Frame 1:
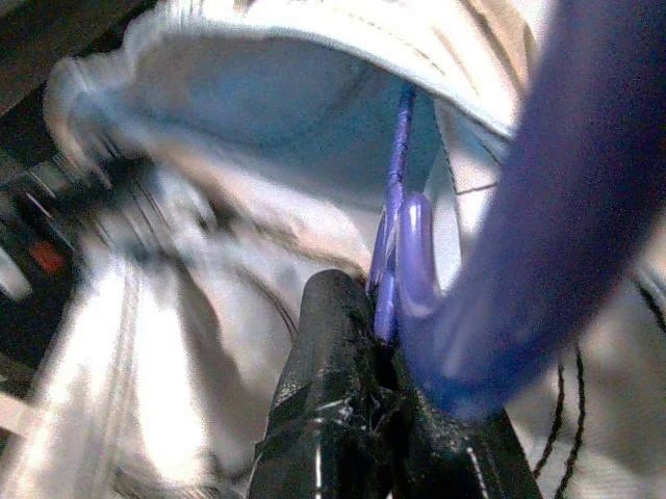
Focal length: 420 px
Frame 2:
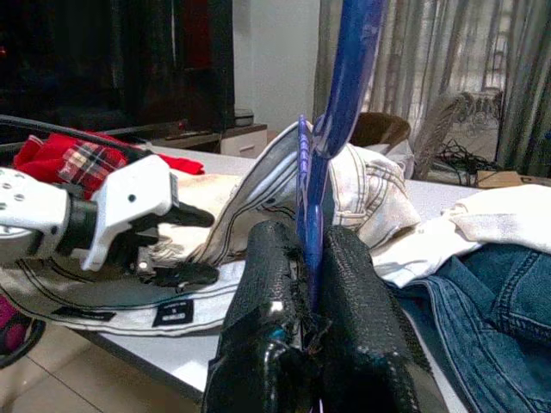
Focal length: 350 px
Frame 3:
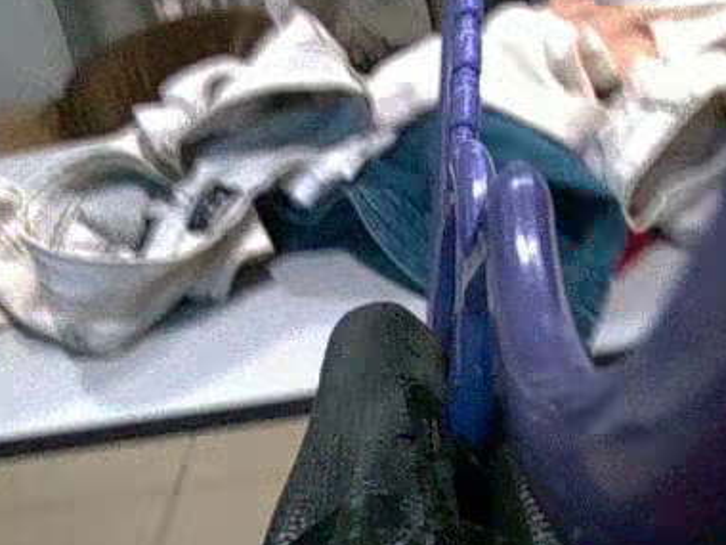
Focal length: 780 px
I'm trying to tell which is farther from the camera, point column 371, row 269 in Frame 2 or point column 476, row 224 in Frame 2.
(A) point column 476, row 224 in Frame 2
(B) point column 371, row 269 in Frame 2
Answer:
(A)
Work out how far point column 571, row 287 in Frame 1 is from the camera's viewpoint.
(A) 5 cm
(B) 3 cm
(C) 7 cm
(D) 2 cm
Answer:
(C)
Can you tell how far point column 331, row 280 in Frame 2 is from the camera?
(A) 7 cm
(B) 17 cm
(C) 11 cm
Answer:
(A)
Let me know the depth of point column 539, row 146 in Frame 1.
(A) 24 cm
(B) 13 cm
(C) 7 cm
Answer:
(C)
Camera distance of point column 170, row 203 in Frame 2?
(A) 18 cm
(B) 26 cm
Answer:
(B)
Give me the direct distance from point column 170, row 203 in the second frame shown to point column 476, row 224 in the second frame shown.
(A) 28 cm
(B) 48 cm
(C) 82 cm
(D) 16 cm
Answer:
(A)
